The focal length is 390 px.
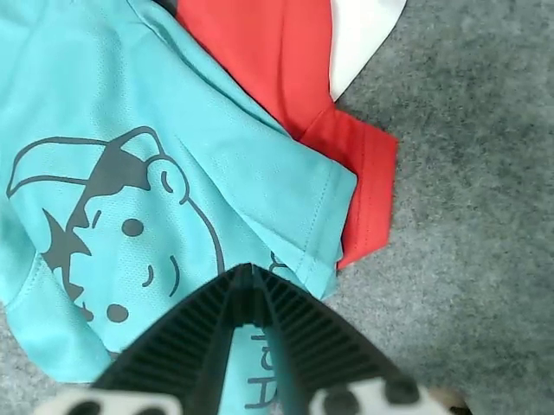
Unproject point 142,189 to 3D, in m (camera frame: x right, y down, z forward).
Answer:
(-0.065, -0.009, 0.192)

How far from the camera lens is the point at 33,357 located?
23.0 cm

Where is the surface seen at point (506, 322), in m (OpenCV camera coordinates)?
(0.132, 0.065, 0.224)

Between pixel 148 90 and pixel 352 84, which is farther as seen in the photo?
pixel 352 84

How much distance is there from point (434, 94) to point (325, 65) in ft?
0.217

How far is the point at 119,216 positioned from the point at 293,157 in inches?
3.49

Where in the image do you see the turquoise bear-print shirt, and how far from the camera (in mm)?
(130, 156), 192 mm

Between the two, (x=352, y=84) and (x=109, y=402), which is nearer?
(x=109, y=402)

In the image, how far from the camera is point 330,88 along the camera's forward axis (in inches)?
7.89

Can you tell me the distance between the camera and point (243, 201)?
19.0 cm

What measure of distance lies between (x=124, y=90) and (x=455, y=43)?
6.69 inches

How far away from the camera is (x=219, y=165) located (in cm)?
18.5

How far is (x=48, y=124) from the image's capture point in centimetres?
19.1

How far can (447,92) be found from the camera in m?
0.209

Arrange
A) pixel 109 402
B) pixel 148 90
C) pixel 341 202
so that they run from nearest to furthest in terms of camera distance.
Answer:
pixel 109 402 < pixel 148 90 < pixel 341 202

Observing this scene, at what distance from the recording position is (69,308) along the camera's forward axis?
0.719 ft

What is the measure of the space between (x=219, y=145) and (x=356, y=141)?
0.241ft

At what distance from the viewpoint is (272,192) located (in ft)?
0.628
